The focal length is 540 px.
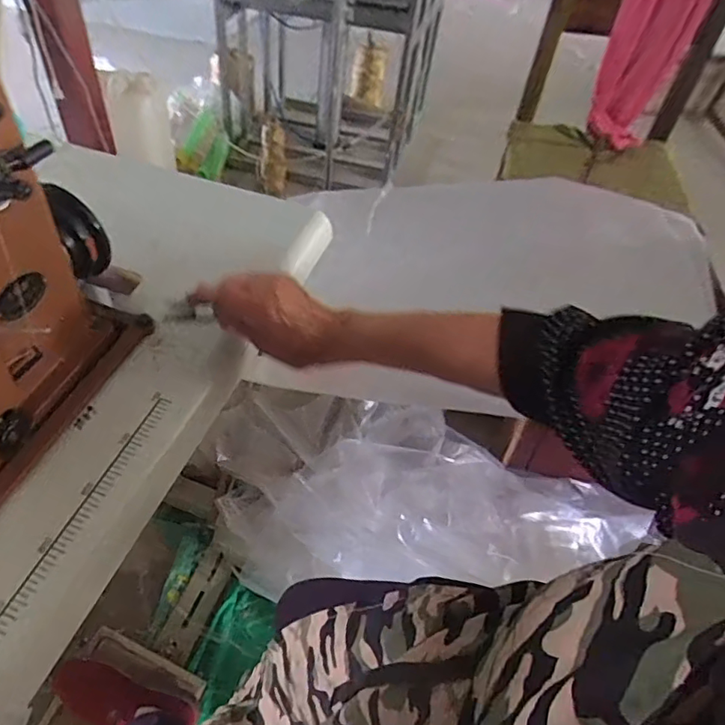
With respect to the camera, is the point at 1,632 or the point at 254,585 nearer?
the point at 1,632

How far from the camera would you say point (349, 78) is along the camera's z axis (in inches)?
92.88

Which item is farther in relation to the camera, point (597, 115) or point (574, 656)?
point (597, 115)

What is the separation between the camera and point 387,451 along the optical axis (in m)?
1.036

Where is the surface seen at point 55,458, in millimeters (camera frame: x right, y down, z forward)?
(-245, 77, 398)

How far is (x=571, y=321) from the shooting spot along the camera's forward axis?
1.466 ft

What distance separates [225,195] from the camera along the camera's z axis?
0.674 metres

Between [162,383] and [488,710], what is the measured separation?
1.163ft

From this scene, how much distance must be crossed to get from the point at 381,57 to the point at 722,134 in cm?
130.9

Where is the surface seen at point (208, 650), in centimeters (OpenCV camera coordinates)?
(-28.4, 53.3, 91.3)

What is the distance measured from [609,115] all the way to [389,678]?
4.357 ft

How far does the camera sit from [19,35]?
135.2 cm

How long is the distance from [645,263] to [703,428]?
805 mm

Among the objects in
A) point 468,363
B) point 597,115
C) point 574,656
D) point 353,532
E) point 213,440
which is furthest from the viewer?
point 597,115

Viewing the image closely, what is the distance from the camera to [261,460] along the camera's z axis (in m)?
1.163

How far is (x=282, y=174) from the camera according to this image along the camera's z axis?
2027mm

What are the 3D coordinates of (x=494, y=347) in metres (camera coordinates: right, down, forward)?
(0.110, -0.010, 0.483)

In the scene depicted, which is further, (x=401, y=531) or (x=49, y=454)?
(x=401, y=531)

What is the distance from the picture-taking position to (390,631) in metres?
0.543

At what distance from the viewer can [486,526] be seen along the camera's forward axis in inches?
35.33

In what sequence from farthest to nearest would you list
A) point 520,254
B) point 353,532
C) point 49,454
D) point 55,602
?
point 520,254
point 353,532
point 49,454
point 55,602

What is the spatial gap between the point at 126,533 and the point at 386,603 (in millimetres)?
314

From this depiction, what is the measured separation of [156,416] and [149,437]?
0.023m
